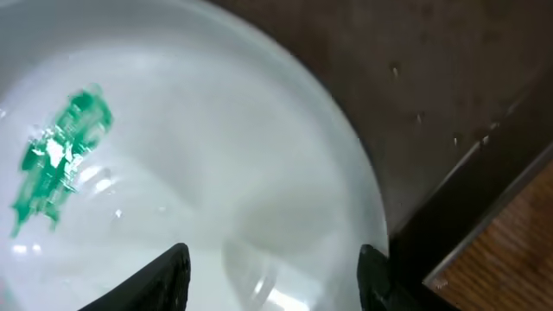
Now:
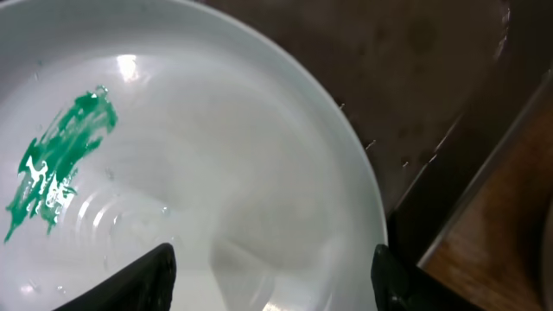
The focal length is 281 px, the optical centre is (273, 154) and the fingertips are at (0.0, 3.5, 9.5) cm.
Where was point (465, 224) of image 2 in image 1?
[509, 210]
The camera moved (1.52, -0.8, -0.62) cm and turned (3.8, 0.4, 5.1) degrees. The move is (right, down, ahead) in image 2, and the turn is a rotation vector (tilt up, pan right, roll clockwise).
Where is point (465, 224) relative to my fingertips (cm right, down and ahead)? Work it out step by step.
Match in image 1: (509, 210)
Lens distortion: small
Without the rotation = (509, 210) rotated by (-3.8, -0.4, -5.1) degrees = (514, 208)
Shift in x = 514 - 465 = 49 px
Pixels from centre = 514 - 273 = 241 px
Depth = (focal length * move right - pixels from centre * move ahead) / shift = (281 * 1.52 - 241 * (-0.62)) / 49 = (427.12 - (-149.42)) / 49 = 576.54 / 49 = 11.8 cm
Right of the camera = (x - centre x) * depth / focal length = (465 - 273) * 11.8 / 281 = 8.1 cm
Down from the camera = (y - centre y) * depth / focal length = (224 - 154) * 11.8 / 281 = 2.9 cm
Offset = (right, down, depth) - fingertips = (8.1, 2.9, 11.8) - (0.0, 3.5, 9.5) = (8.1, -0.6, 2.3) cm
Between the fingers? no
